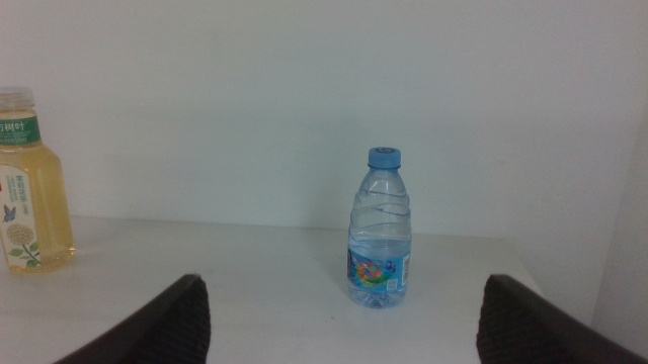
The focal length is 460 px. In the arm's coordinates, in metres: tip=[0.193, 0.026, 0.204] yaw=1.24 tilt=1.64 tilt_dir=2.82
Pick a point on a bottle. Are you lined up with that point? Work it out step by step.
Bottle: at (381, 225)
Spot straight below the gripper: below the picture
Gap right in the picture ~ 0.051 m
Gap up in the picture ~ 0.323 m
Picture right, in the arm's axes = (cos(yaw), sin(yaw)) = (cos(1.24), sin(1.24)) = (0.325, 0.946)
Picture up, in the arm's axes = (-sin(yaw), cos(yaw)) = (-0.946, 0.325)
Move = gap right * picture right + gap up * picture up = 0.051 * (0.325, 0.946) + 0.323 * (-0.946, 0.325) = (-0.289, 0.153) m
Target = tip + move = (0.193, 0.026) + (-0.289, 0.153) = (-0.096, 0.179) m
Length of the move = sqrt((-0.289)**2 + 0.153**2) = 0.327 m
Lined up (within 0.02 m)? 0.327 >= 0.02, so no
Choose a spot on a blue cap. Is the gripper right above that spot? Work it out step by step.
Blue cap: at (383, 155)
Spot straight below the gripper: below the picture
Gap right in the picture ~ 0.048 m
Gap up in the picture ~ 0.324 m
Picture right, in the arm's axes = (cos(yaw), sin(yaw)) = (cos(1.24), sin(1.24)) = (0.325, 0.946)
Picture up, in the arm's axes = (-sin(yaw), cos(yaw)) = (-0.946, 0.325)
Move = gap right * picture right + gap up * picture up = 0.048 * (0.325, 0.946) + 0.324 * (-0.946, 0.325) = (-0.291, 0.151) m
Target = tip + move = (0.193, 0.026) + (-0.291, 0.151) = (-0.098, 0.177) m
Length of the move = sqrt((-0.291)**2 + 0.151**2) = 0.328 m
Lined up (within 0.02 m)? 0.328 >= 0.02, so no
